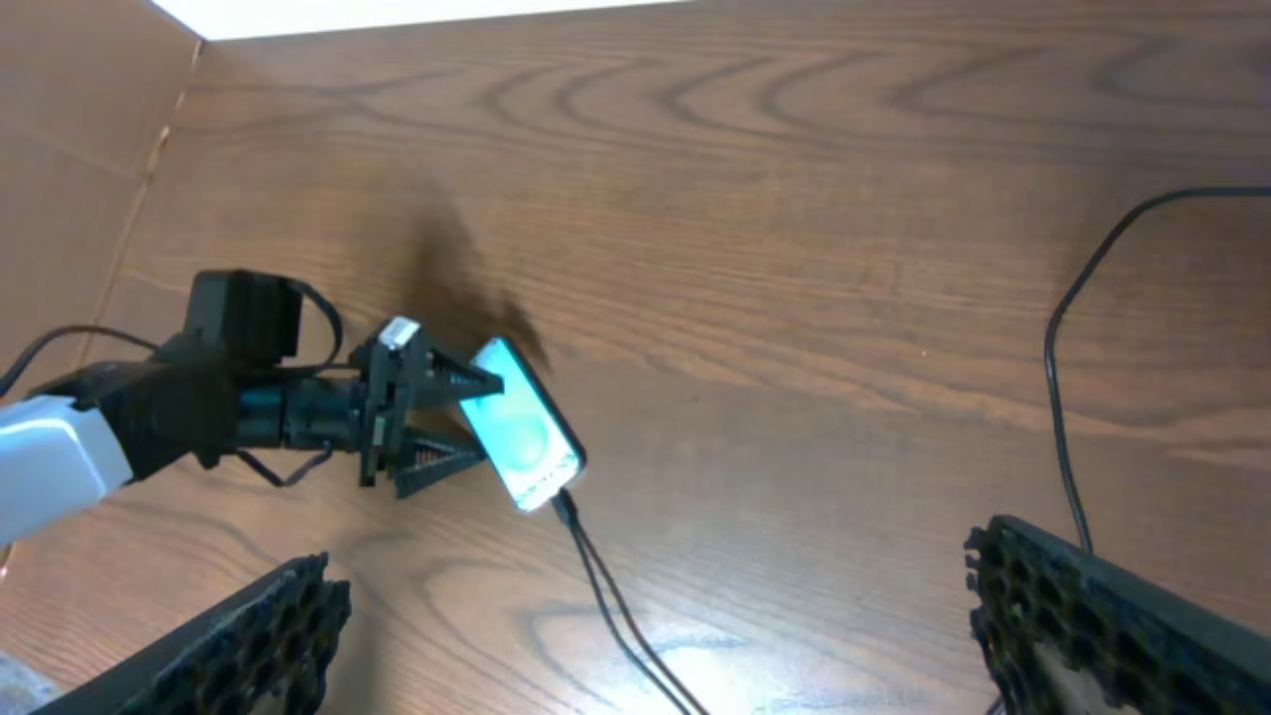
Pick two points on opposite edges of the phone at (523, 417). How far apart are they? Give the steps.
Actual span ≈ 6.8 cm
Endpoints: (483, 444), (551, 399)
Span in pixels = √((551 - 483)² + (444 - 399)²) = 82 px
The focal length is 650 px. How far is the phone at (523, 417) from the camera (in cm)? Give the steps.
Depth = focal length × actual span / span in pixels = 650 × 6.8 / 82 = 53.9 cm
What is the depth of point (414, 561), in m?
0.567
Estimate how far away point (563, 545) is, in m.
0.520
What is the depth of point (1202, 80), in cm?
43.2
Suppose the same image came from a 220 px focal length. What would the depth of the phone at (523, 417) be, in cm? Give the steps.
Depth = focal length × actual span / span in pixels = 220 × 6.8 / 82 = 18.2 cm
